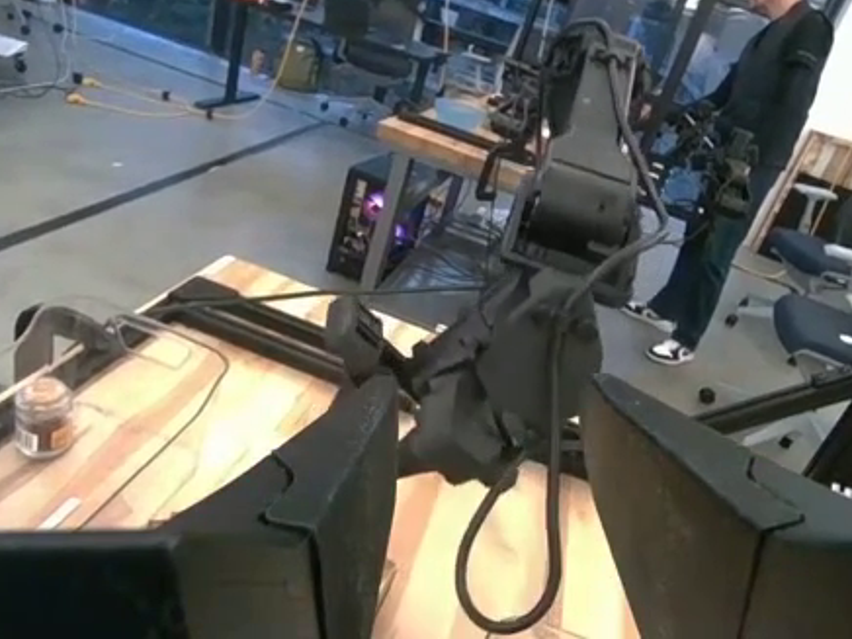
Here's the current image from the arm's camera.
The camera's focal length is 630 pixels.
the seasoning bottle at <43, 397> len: 0.067 m
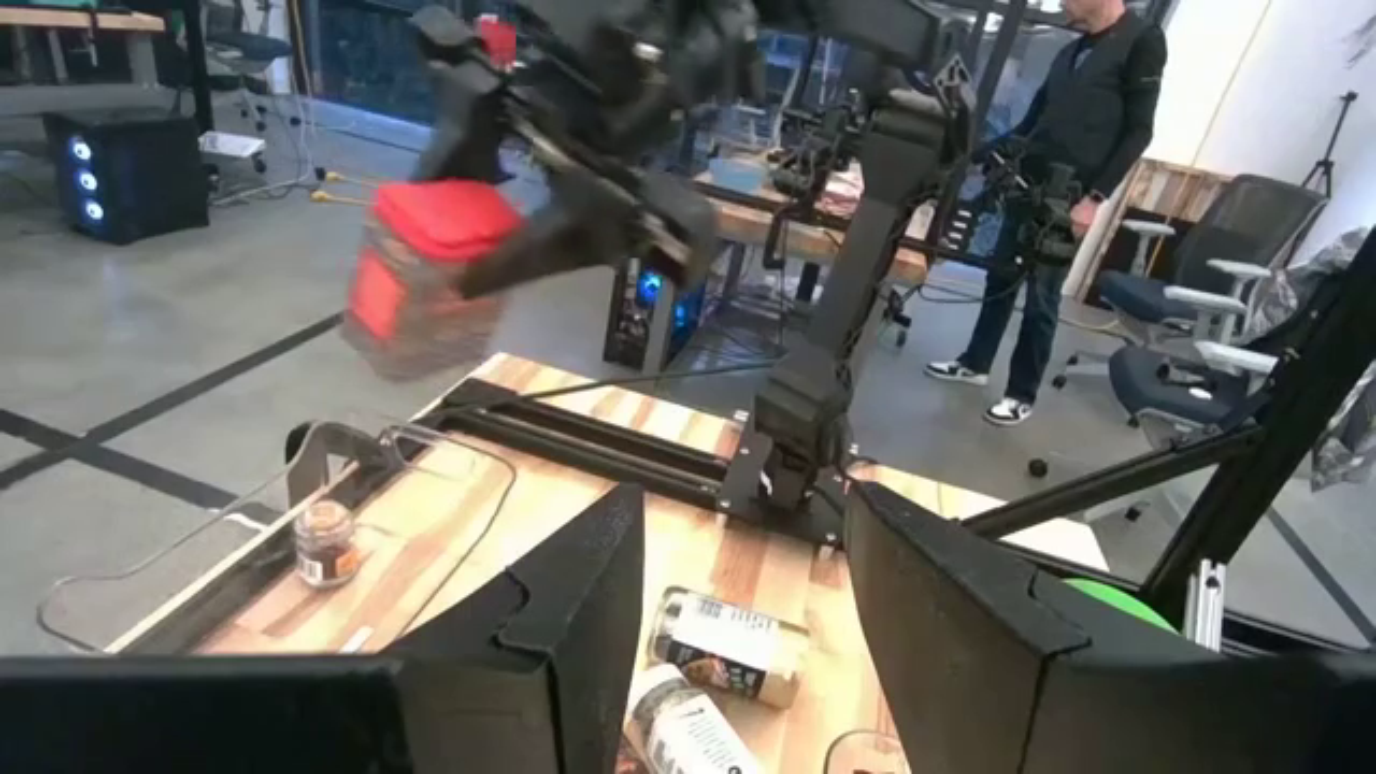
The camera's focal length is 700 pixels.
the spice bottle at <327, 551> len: 0.067 m
